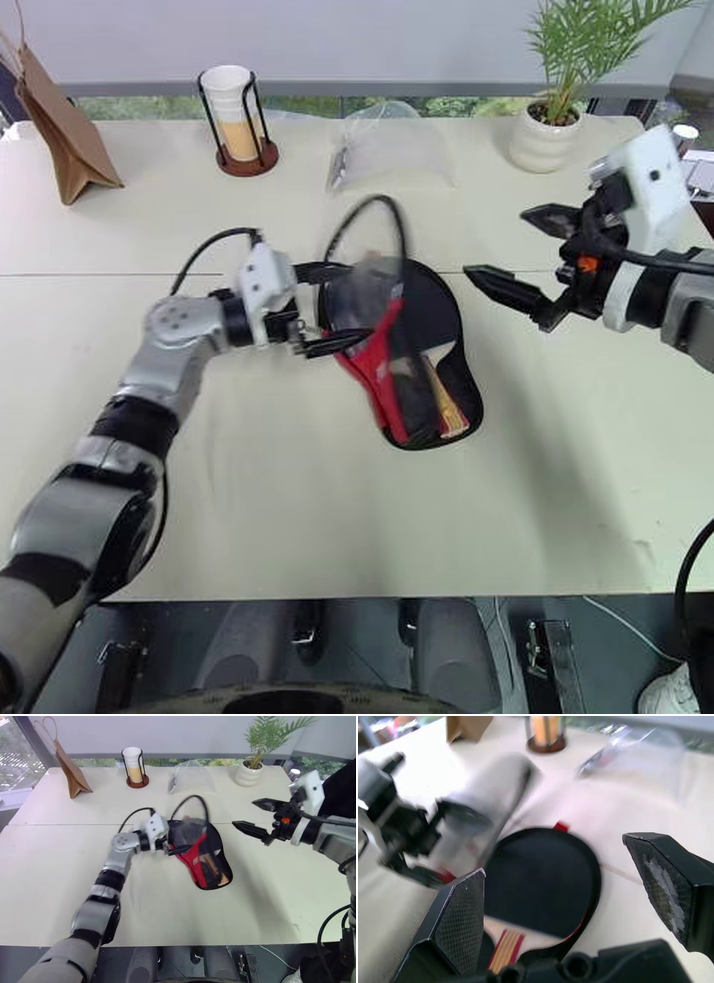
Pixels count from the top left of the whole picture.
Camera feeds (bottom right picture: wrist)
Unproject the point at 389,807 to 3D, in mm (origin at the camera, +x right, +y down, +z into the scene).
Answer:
(-145, -41, 218)

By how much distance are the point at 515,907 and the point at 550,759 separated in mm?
382

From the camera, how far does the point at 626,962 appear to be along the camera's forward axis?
4.4 centimetres

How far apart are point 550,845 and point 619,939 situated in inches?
6.38

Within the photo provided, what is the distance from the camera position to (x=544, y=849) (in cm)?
33.9

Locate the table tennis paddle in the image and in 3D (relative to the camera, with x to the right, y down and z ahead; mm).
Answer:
(541,882), at (12, 45, 301)

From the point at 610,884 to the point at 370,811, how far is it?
0.295 metres

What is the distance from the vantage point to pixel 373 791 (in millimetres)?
202

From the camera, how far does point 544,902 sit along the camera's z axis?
0.927ft

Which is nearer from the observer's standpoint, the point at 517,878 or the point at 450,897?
the point at 450,897

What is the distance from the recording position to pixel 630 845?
0.097 metres

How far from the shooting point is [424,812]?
23.8 cm

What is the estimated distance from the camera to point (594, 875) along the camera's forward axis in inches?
12.53

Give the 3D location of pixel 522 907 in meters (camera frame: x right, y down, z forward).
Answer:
(-0.013, 0.073, 0.276)

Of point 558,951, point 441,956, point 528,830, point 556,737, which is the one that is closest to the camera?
point 441,956

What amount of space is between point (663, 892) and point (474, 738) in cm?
68.3

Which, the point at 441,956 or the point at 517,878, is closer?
the point at 441,956

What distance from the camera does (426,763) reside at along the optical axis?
1.850 feet
